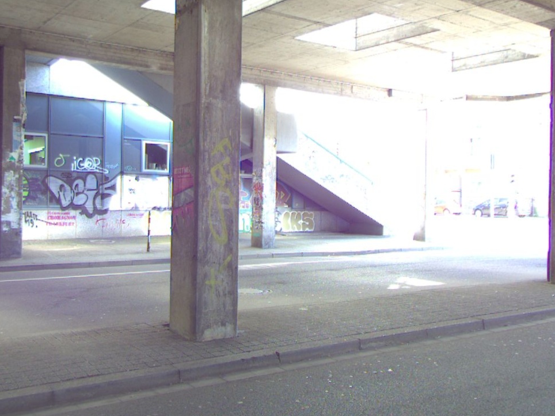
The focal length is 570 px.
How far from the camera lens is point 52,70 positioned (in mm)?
15557

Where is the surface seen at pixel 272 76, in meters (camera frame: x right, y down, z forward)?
(-0.18, -3.58, 16.08)

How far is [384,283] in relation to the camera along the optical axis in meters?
9.56

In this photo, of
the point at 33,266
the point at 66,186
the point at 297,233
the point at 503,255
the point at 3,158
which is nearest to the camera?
the point at 33,266

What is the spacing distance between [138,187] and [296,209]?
666cm

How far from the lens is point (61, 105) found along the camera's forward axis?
15.9 metres

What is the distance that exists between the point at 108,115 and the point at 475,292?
12.1m

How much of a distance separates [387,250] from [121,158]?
8287 millimetres

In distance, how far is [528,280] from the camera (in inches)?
383

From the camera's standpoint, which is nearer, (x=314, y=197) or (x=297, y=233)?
(x=297, y=233)

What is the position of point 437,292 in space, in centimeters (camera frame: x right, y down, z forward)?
(218, 111, 828)

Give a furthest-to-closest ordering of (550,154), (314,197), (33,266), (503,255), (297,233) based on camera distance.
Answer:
(314,197) → (297,233) → (503,255) → (33,266) → (550,154)

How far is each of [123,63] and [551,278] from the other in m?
10.0

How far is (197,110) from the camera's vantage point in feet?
16.8

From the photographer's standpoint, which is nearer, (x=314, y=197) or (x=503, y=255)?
(x=503, y=255)

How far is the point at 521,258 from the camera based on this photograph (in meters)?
14.3

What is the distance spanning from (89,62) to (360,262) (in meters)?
8.70

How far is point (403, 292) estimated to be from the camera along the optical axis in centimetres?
817

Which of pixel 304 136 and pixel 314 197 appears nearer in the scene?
pixel 304 136

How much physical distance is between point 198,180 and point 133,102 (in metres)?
13.1

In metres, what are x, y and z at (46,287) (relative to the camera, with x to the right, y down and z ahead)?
(-3.50, 1.18, 8.24)

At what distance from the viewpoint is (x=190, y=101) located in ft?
16.9

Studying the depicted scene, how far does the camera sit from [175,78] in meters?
5.35
